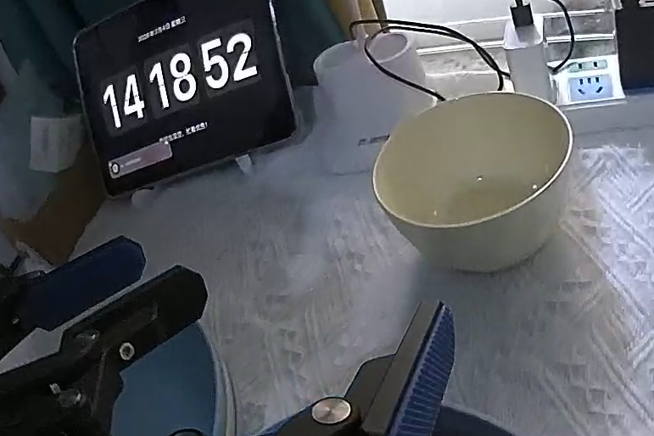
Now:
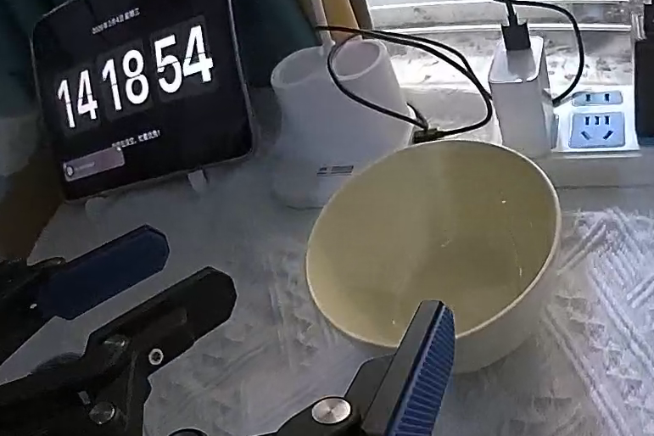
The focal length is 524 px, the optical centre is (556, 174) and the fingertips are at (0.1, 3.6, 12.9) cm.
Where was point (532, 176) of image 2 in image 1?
[546, 112]
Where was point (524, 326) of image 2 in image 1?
[546, 229]
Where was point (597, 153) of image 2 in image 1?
[592, 104]
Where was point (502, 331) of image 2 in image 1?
[528, 237]
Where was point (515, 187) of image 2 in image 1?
[532, 123]
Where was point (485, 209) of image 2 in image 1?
[508, 146]
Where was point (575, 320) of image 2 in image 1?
[588, 225]
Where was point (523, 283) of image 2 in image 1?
[541, 196]
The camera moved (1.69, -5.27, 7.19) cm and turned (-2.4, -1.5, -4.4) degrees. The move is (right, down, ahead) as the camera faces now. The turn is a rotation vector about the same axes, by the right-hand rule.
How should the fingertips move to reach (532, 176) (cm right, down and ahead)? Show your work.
Match in image 1: (546, 112)
Lens distortion: small
Without the rotation = (546, 112) rotated by (2.4, 1.5, 4.4) degrees = (565, 90)
Shift in y = 90 - 176 = -86 px
Pixels from centre = 90 - 174 = -84 px
Depth = (focal length · move down - pixels from centre · move ahead) / shift = (524 · (-5.27) - (-84) · 7.19) / (-86) = (-2761.48 - (-603.96)) / (-86) = -2157.52 / (-86) = 25.1 cm
Right of the camera = (x - centre x) · depth / focal length = (532 - 556) · 25.1 / 524 = -1.1 cm
Down from the camera = (y - centre y) · depth / focal length = (176 - 174) · 25.1 / 524 = 0.1 cm
Offset = (right, down, depth) - fingertips = (-1.1, 0.1, 25.1) - (0.1, 3.6, 12.9) = (-1.2, -3.5, 12.2) cm
Between the fingers? no
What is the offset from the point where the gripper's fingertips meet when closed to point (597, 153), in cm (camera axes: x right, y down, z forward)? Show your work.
Match in image 1: (592, 104)
Lens distortion: small
Without the rotation = (592, 104) rotated by (2.4, 1.5, 4.4) degrees = (612, 85)
Shift in y = 85 - 153 = -68 px
Pixels from centre = 85 - 174 = -89 px
Depth = (focal length · move down - pixels from centre · move ahead) / shift = (524 · (-5.27) - (-89) · 7.19) / (-68) = (-2761.48 - (-639.91)) / (-68) = -2121.57 / (-68) = 31.2 cm
Right of the camera = (x - centre x) · depth / focal length = (597 - 556) · 31.2 / 524 = 2.4 cm
Down from the camera = (y - centre y) · depth / focal length = (153 - 174) · 31.2 / 524 = -1.3 cm
Offset = (right, down, depth) - fingertips = (2.4, -1.3, 31.2) - (0.1, 3.6, 12.9) = (2.3, -4.9, 18.3) cm
Between the fingers? no
